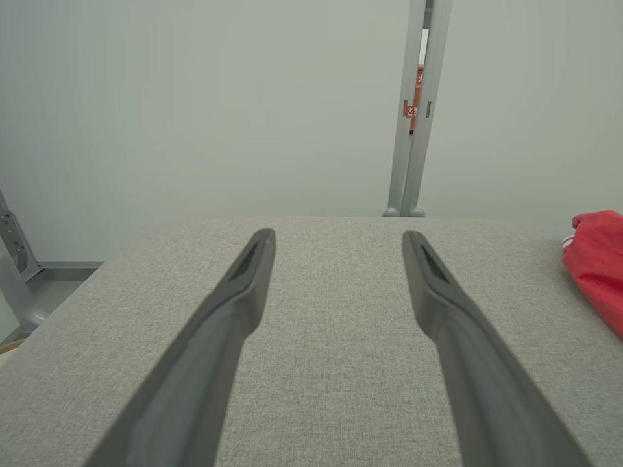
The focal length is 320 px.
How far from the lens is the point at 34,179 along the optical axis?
76.4 cm

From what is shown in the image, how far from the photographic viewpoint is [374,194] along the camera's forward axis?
0.778 m

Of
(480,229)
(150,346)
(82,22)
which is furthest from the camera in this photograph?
(82,22)

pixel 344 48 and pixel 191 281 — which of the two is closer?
pixel 191 281

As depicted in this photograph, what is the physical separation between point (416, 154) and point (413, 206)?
0.135m

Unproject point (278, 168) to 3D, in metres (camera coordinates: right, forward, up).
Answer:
(-0.077, 0.748, 0.155)

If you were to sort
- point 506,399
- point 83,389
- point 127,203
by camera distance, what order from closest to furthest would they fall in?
1. point 506,399
2. point 83,389
3. point 127,203

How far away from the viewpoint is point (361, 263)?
14.08 inches

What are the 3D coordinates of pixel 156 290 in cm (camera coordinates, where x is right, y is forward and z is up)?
(-16.0, 33.6, -5.9)

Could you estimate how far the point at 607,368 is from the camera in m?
0.232

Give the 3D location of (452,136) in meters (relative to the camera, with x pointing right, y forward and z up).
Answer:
(0.324, 0.703, 0.223)

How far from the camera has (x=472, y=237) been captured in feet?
1.356

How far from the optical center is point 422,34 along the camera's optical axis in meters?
0.615

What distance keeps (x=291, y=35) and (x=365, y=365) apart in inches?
24.56

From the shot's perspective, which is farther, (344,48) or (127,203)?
(127,203)

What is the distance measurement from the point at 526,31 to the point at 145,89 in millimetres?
795

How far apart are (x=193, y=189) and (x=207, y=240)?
0.399 metres

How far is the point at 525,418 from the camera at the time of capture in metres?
0.051

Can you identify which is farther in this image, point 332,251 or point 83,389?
point 332,251

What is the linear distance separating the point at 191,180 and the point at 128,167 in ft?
0.478

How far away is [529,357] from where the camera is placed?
0.803 feet

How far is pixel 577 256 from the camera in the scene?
11.73 inches

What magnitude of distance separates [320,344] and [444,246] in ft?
0.705
